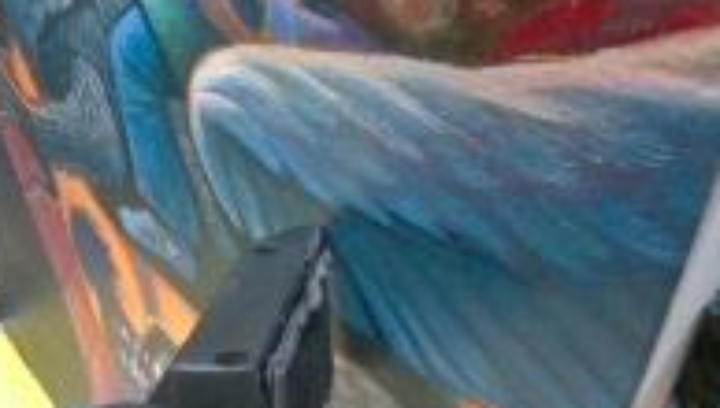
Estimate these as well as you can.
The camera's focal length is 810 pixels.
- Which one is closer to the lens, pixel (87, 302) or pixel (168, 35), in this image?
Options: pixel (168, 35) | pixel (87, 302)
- pixel (168, 35)
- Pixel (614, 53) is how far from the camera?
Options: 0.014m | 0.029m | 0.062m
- 0.062m
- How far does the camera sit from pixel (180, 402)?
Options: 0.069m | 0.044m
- 0.069m
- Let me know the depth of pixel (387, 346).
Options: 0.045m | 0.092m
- 0.092m
